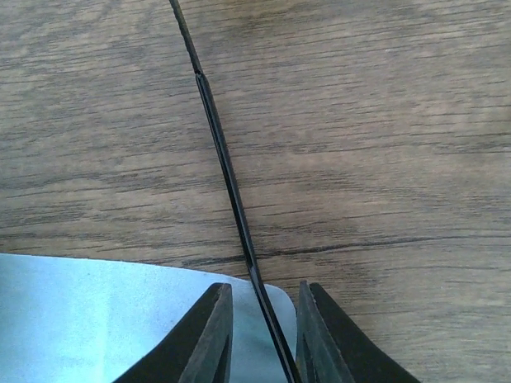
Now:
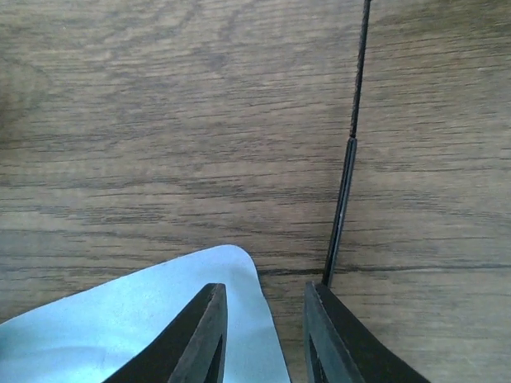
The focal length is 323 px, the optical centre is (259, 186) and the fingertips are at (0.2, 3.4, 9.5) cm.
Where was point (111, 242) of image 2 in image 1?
[30, 243]
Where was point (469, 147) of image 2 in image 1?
[381, 125]
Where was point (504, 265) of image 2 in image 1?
[420, 238]
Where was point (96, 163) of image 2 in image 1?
[14, 163]
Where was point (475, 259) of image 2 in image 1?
[393, 234]
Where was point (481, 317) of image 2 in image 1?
[401, 291]
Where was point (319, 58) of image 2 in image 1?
[236, 45]
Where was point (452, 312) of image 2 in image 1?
[374, 289]
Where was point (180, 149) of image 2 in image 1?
[100, 143]
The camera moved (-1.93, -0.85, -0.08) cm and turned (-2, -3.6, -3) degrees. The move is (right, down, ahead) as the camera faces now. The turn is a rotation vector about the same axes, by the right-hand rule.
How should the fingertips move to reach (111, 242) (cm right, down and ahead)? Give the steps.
In image 1: (30, 243)
Lens distortion: small
Corrected for the turn = (30, 243) rotated by (2, 3.6, 3) degrees = (58, 218)
Shift in x = 58 − 111 = -53 px
Pixels from centre = 58 − 259 = -201 px
Depth = (focal length × move right − pixels from centre × move ahead) / shift = (323 × (-1.93) − (-201) × (-0.08)) / (-53) = (-623.39 − 16.08) / (-53) = -639.47 / (-53) = 12.1 cm
Right of the camera = (x − centre x) × depth / focal length = (111 − 259) × 12.1 / 323 = -5.5 cm
Down from the camera = (y − centre y) × depth / focal length = (242 − 186) × 12.1 / 323 = 2.1 cm
From the fingertips = (right, down, depth) − fingertips = (-5.5, 2.1, 12.1) − (0.2, 3.4, 9.5) = (-5.7, -1.3, 2.6) cm
Would closing now pinch that exact spot? no
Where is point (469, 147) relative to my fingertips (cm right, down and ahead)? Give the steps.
In image 1: (381, 125)
Lens distortion: small
Corrected for the turn = (381, 125) rotated by (2, 3.6, 3) degrees = (409, 119)
Shift in x = 409 − 469 = -60 px
Pixels from centre = 409 − 259 = 150 px
Depth = (focal length × move right − pixels from centre × move ahead) / shift = (323 × (-1.93) − 150 × (-0.08)) / (-60) = (-623.39 − (-12)) / (-60) = -611.39 / (-60) = 10.2 cm
Right of the camera = (x − centre x) × depth / focal length = (469 − 259) × 10.2 / 323 = 6.6 cm
Down from the camera = (y − centre y) × depth / focal length = (147 − 186) × 10.2 / 323 = -1.2 cm
From the fingertips = (right, down, depth) − fingertips = (6.6, -1.2, 10.2) − (0.2, 3.4, 9.5) = (6.4, -4.6, 0.7) cm
Would closing now pinch that exact spot? no
